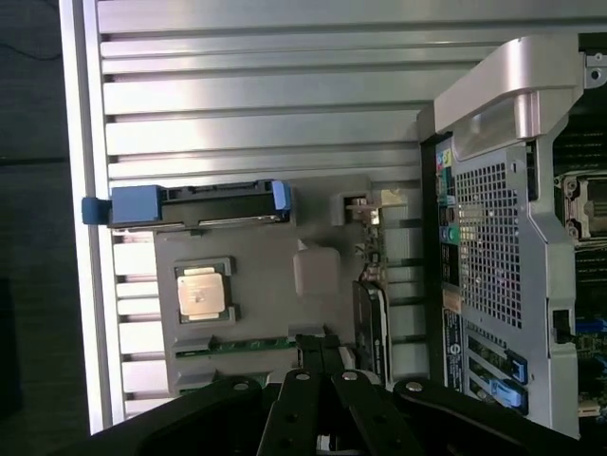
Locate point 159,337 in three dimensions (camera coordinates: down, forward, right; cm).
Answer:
(10.6, 37.5, -14.4)

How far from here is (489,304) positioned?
28.1 cm

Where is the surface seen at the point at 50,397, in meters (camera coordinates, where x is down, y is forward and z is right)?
(0.548, 1.226, -0.837)

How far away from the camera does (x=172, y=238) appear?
0.367 meters

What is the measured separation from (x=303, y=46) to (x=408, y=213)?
0.652 feet

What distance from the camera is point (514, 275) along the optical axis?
0.245m

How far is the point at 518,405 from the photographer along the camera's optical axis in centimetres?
24.4

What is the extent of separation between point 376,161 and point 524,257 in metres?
0.183

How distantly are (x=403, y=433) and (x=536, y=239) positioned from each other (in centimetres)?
19.0

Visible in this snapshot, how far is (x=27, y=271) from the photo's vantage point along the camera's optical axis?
1217 mm

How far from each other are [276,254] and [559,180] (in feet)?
0.945

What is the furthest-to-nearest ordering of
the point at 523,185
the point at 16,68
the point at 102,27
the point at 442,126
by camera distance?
the point at 16,68 → the point at 102,27 → the point at 442,126 → the point at 523,185

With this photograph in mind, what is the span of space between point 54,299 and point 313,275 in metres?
1.301

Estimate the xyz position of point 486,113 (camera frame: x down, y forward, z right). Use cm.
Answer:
(-8.7, 27.1, 13.4)

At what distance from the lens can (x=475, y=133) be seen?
29.1cm

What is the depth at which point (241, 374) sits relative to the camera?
1.211 feet

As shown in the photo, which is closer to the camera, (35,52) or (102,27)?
(102,27)

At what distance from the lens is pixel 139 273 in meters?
0.374

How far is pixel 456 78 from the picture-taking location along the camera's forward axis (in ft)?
1.240

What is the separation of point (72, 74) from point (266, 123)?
197 millimetres

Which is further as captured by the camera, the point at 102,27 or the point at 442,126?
the point at 102,27

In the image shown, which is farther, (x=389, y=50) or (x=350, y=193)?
(x=389, y=50)

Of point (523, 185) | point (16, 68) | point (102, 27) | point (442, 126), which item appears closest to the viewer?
point (523, 185)
